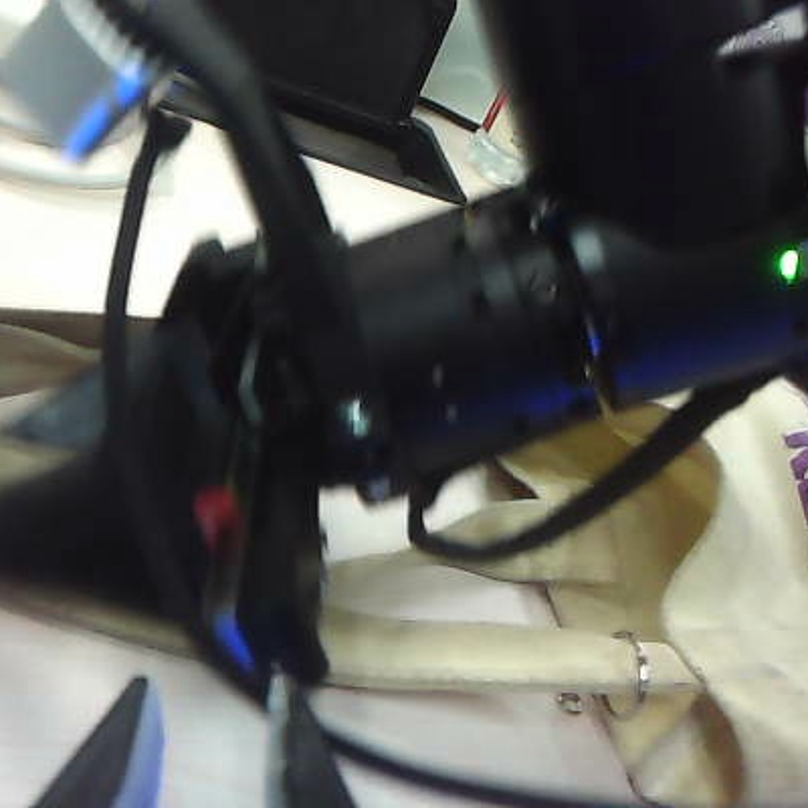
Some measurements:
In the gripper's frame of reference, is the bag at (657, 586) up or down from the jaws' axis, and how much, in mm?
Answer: down: 139
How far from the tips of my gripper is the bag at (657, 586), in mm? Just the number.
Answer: 243
